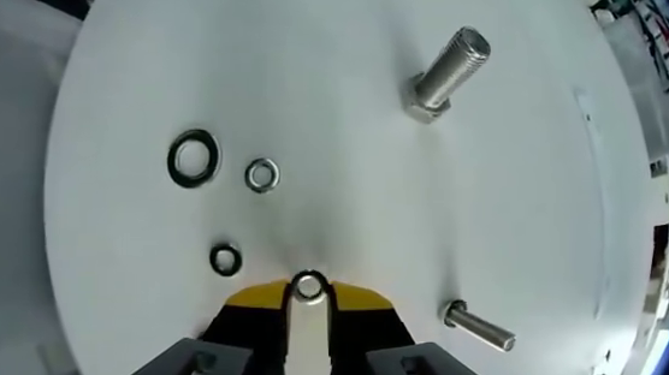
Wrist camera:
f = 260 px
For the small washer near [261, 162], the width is 0.019 meters.
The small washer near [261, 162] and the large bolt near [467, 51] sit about 0.118 meters from each other.
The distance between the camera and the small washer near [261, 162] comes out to 0.139 meters.
